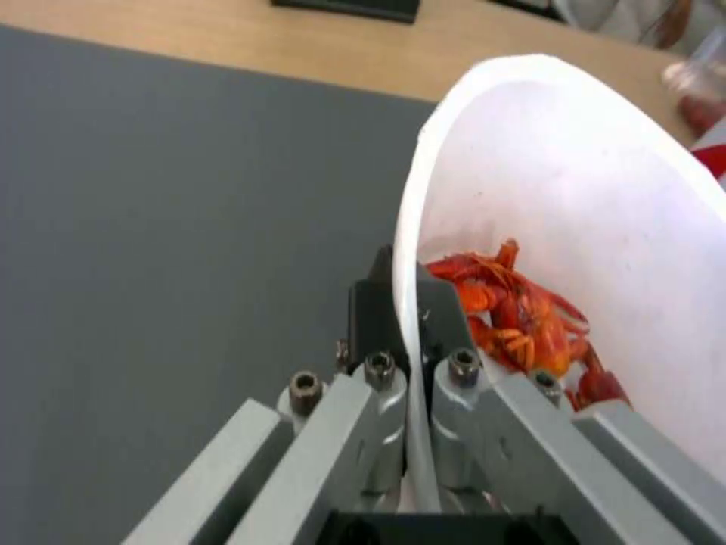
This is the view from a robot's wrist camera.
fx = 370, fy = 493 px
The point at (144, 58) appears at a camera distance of 33.4 centimeters.
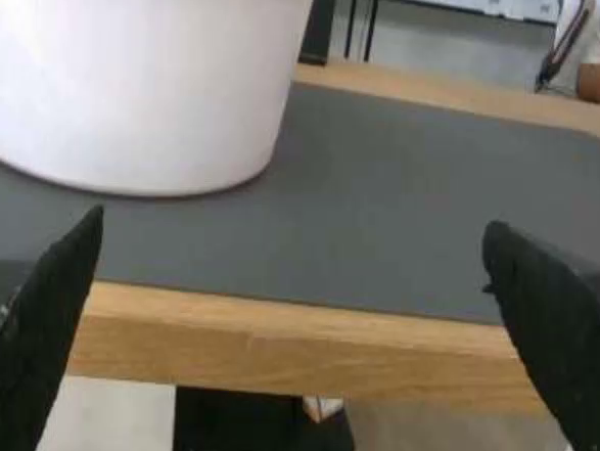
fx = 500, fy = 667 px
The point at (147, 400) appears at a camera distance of 103.5 centimeters.
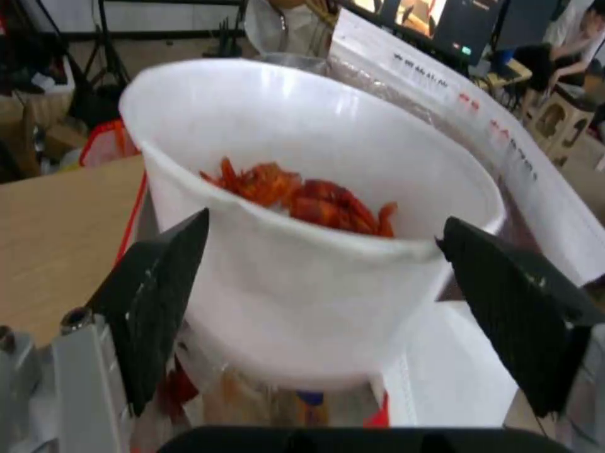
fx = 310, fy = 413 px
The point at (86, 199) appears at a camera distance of 52.2 centimeters.
